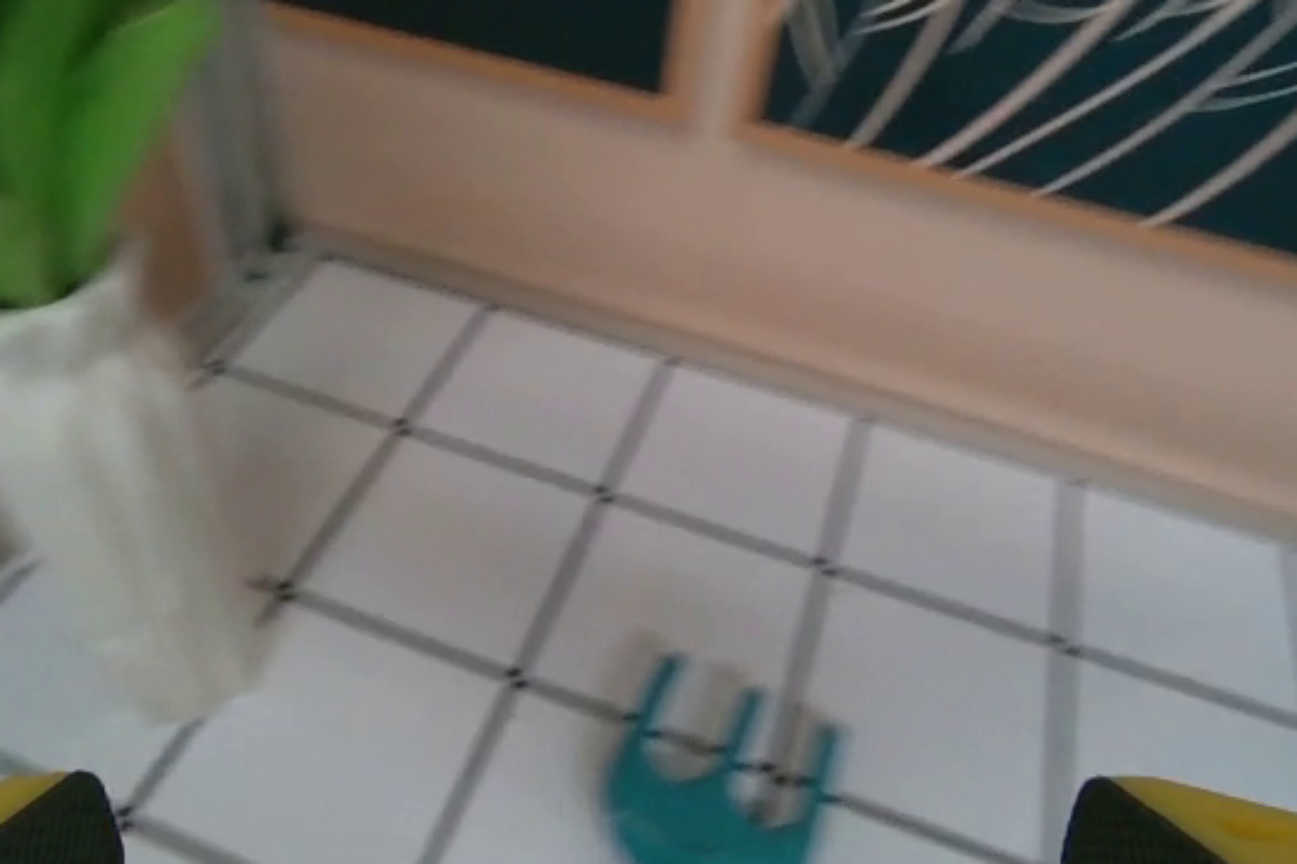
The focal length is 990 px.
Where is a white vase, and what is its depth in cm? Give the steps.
Location: (70, 419)
Endpoints: (1, 520), (205, 442)
Apparent size = √((205 − 1)² + (520 − 442)²) = 218 px
Physical size ≈ 5.7 cm
Distance from the camera = focal length × physical size ÷ apparent size = 990 × 5.7 ÷ 218 = 25.9 cm
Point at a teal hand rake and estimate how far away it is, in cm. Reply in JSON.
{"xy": [700, 855], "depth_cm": 30.8}
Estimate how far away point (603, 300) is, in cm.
53.2
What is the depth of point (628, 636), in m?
0.39
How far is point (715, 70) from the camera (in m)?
0.44
